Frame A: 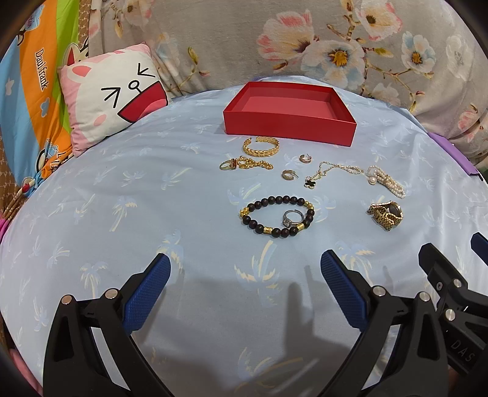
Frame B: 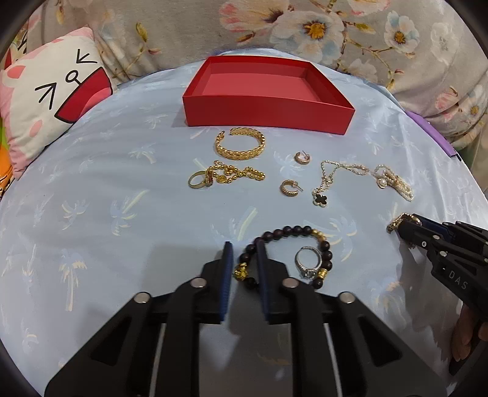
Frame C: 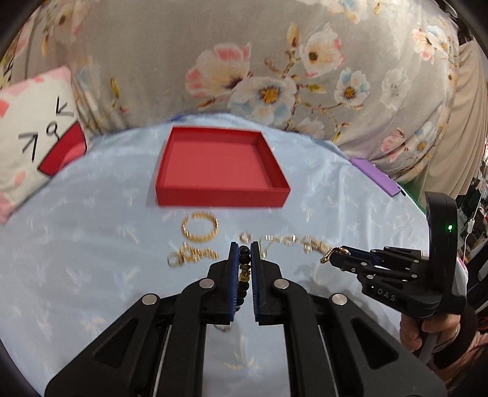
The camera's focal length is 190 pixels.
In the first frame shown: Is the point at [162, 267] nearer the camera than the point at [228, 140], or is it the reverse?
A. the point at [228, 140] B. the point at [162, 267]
B. the point at [162, 267]

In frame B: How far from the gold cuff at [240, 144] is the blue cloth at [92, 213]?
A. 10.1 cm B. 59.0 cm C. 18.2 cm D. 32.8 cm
C. 18.2 cm

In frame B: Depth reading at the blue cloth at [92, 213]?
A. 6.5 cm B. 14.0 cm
B. 14.0 cm

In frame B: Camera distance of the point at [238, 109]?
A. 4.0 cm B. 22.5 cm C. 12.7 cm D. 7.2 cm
B. 22.5 cm

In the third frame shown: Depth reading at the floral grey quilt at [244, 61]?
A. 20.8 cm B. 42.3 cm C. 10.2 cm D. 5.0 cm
B. 42.3 cm

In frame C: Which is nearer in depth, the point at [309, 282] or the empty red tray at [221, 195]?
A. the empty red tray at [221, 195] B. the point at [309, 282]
B. the point at [309, 282]

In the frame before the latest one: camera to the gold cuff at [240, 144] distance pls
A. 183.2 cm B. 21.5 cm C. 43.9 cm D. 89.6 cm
B. 21.5 cm

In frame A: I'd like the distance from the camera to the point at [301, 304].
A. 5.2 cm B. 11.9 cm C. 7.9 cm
B. 11.9 cm

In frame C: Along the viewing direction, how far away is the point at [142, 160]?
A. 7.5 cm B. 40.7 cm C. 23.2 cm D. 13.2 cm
B. 40.7 cm

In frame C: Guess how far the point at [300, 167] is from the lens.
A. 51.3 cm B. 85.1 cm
A. 51.3 cm

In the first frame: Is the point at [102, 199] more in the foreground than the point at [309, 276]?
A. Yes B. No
B. No

